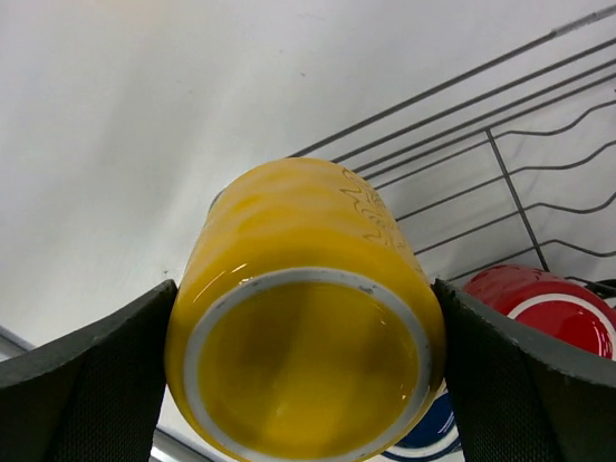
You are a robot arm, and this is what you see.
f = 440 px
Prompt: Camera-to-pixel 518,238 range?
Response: Close to 14.0 inches.

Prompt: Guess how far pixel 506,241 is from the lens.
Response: The depth is 14.0 inches.

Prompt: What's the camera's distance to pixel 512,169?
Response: Roughly 14.0 inches from the viewpoint.

